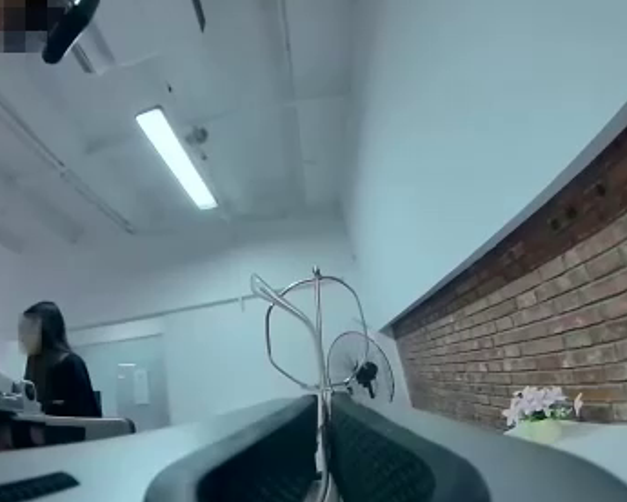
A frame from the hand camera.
> what is distance of the spot at (160, 291) to the camera
Give it in m.
3.38
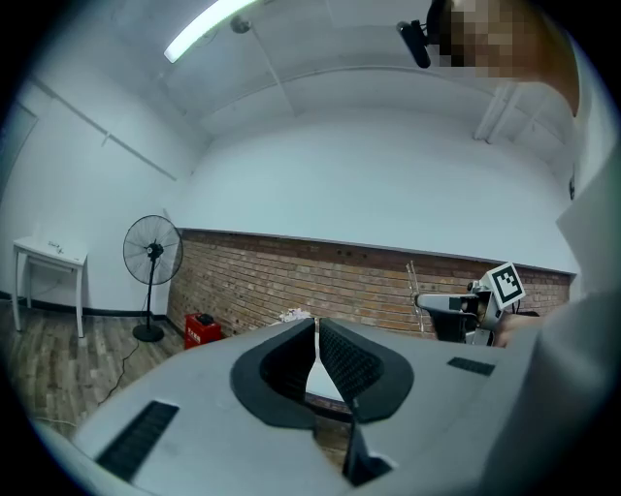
> what is distance of the spot at (276, 159) to the camera
Give it in m.
1.36
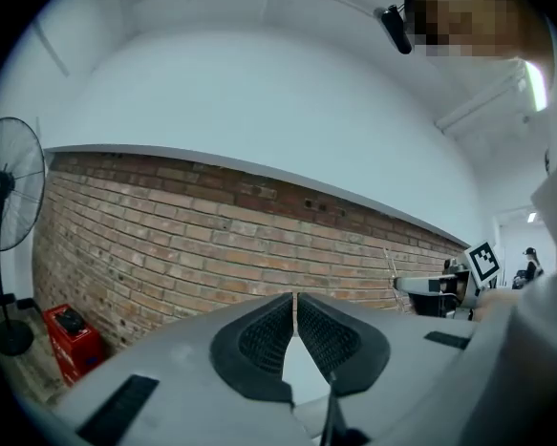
> what is distance of the spot at (295, 256) to the camera
Give it in m.
0.62
